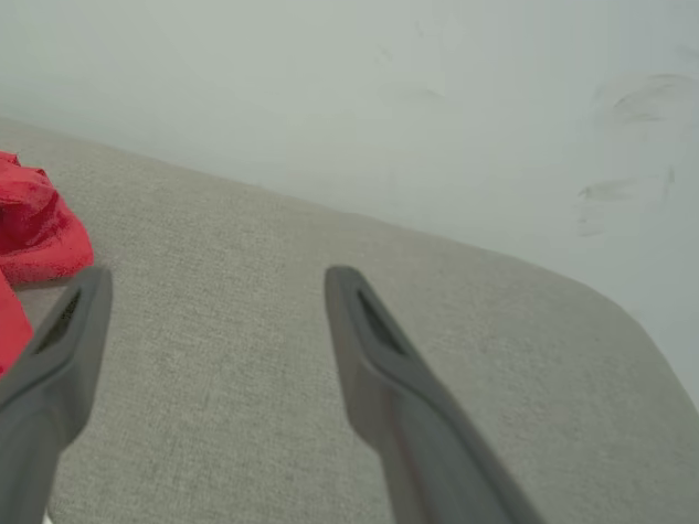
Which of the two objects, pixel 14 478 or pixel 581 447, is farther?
pixel 581 447

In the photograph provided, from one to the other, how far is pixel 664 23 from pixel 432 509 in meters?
0.586

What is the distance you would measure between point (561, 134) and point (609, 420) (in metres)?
0.323

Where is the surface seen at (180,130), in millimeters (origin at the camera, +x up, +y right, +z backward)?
(152, -190, -589)

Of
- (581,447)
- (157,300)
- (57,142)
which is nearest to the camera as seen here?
(157,300)

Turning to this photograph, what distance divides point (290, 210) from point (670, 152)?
1.298ft

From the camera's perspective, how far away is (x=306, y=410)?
28.0 centimetres

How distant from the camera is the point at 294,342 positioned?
0.313 meters

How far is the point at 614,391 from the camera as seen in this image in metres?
0.397

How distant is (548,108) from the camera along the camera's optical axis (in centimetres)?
58.0

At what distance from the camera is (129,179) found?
400 mm

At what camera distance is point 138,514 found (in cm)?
20.8

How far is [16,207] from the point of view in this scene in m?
0.261

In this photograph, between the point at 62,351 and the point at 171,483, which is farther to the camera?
the point at 171,483

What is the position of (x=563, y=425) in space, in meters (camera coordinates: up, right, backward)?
(-0.094, 0.120, -0.348)

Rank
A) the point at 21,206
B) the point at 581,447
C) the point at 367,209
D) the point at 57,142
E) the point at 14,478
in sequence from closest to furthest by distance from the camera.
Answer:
the point at 14,478 < the point at 21,206 < the point at 581,447 < the point at 57,142 < the point at 367,209

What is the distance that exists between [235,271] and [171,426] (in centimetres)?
12.4

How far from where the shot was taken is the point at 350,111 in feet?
1.904

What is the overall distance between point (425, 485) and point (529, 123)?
56.5 centimetres

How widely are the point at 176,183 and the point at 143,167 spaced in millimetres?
38

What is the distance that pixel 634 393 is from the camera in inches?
15.82

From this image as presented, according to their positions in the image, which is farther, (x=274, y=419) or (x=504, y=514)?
(x=274, y=419)

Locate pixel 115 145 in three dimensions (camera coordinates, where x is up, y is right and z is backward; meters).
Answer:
(0.141, -0.275, -0.596)
